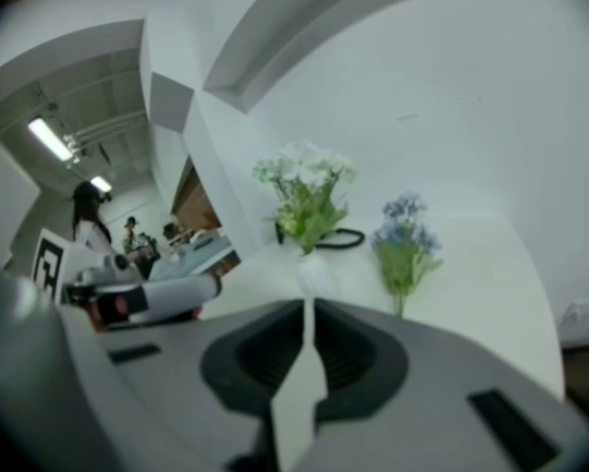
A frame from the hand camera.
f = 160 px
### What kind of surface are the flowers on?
A plain white tabletop.

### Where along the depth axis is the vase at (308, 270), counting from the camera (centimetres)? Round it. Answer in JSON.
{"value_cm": 25}

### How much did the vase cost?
The photo can't show its price.

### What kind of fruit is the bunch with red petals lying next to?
No bunch has red petals; they're blue and white.

